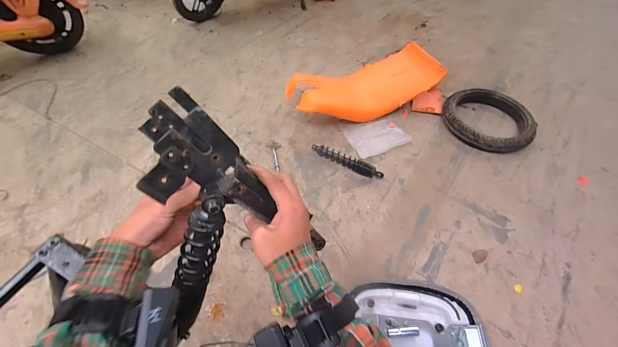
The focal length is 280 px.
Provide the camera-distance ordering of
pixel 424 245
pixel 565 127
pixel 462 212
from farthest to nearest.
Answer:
1. pixel 565 127
2. pixel 462 212
3. pixel 424 245

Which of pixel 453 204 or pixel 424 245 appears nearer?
pixel 424 245

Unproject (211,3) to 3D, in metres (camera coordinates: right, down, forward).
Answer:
(-0.595, -1.044, 1.725)

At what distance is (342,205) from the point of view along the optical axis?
0.99 m

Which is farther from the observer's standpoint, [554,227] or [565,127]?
[565,127]

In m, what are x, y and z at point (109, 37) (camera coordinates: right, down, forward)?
(-1.158, -0.792, 1.640)

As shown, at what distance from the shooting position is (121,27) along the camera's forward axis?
172.1 centimetres

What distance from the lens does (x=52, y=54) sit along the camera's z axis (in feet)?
4.88

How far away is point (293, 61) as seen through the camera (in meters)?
1.53

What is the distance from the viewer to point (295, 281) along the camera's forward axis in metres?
0.30

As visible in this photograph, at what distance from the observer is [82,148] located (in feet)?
3.65

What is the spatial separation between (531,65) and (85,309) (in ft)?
6.51

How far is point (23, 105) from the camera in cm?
125.5

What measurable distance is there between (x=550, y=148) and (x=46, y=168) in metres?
2.04

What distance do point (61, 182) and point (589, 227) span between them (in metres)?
1.90

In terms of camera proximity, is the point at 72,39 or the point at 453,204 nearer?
the point at 453,204

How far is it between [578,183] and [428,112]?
636mm

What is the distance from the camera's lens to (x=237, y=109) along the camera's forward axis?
127.9 centimetres

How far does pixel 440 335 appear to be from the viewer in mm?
738

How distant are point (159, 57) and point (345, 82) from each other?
1057 mm

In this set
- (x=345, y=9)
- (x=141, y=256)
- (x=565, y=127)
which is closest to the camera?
(x=141, y=256)

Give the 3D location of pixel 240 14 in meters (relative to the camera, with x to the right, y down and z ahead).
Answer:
(-0.452, -1.053, 1.870)

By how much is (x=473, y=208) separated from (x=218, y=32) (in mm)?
1657
